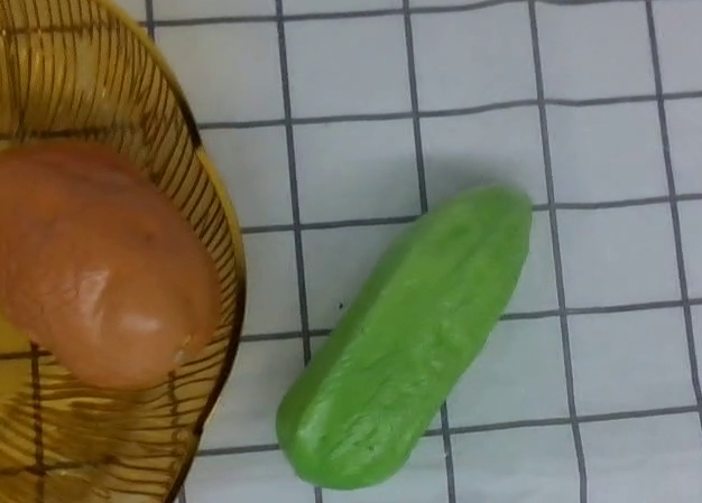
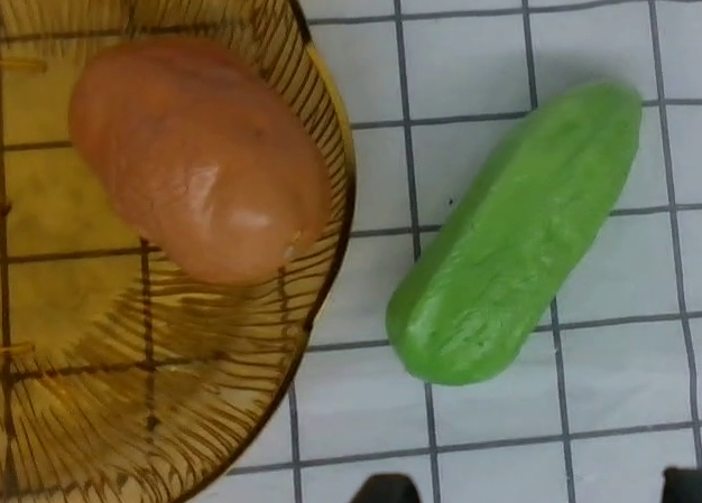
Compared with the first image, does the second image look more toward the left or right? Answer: Left.
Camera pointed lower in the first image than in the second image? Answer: No.
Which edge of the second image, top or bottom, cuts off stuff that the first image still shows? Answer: Top.
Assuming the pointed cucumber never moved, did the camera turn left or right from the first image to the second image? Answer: Left.
